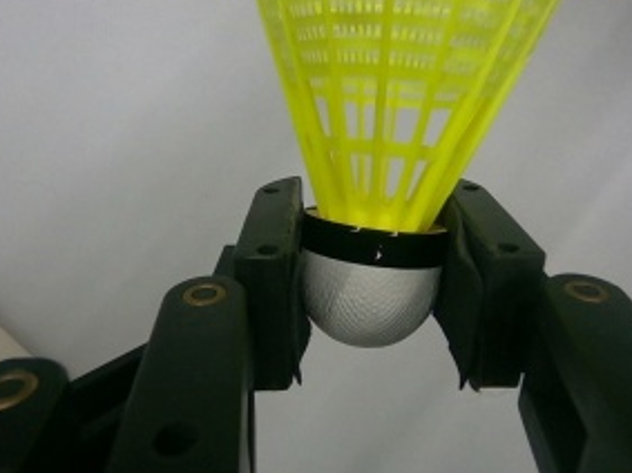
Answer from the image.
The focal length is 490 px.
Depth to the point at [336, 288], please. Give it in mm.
The depth is 92 mm.

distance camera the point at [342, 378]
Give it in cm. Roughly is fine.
About 20 cm.

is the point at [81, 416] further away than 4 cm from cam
yes

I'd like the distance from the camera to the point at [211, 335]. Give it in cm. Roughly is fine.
About 7 cm.

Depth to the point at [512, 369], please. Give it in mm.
Maybe 82 mm.

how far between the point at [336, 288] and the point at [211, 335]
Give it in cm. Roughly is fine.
The distance is about 3 cm.

